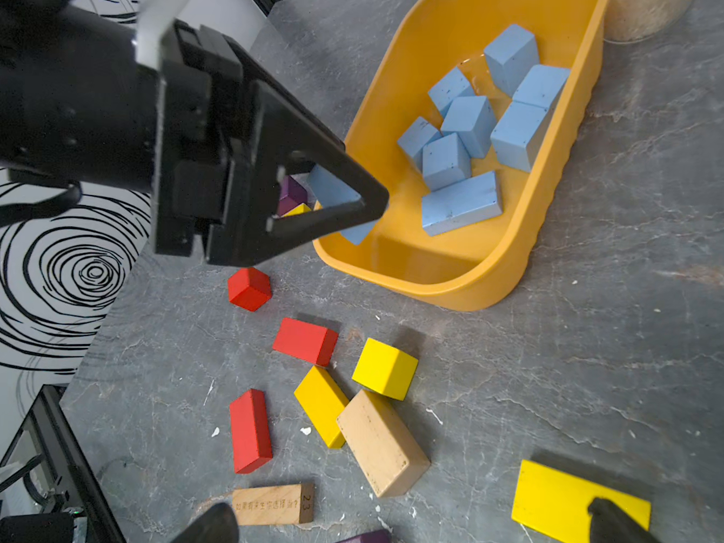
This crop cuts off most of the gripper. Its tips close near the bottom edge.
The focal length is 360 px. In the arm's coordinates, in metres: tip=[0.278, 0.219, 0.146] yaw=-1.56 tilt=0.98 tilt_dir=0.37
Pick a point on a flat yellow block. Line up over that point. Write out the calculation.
Flat yellow block: at (555, 500)
Going straight down, the gripper lands at: (520, 504)
Offset right in the image ≈ 0.018 m
Offset up in the image ≈ 0.003 m
Image right, in the arm's axes = (cos(yaw), sin(yaw)) = (cos(-1.56), sin(-1.56)) = (0.011, -1.000)
Image up, in the arm's axes = (-sin(yaw), cos(yaw)) = (1.000, 0.011)
Move = offset right * image right + offset up * image up = 0.018 * (0.011, -1.000) + 0.003 * (1.000, 0.011) = (0.003, -0.018) m
Target = tip + move = (0.278, 0.219) + (0.003, -0.018) = (0.281, 0.201) m
Distance to move = sqrt(0.003^2 + (-0.018)^2) = 0.018 m
Lined up before the move (within 0.02 m)? 0.018 < 0.02, so yes
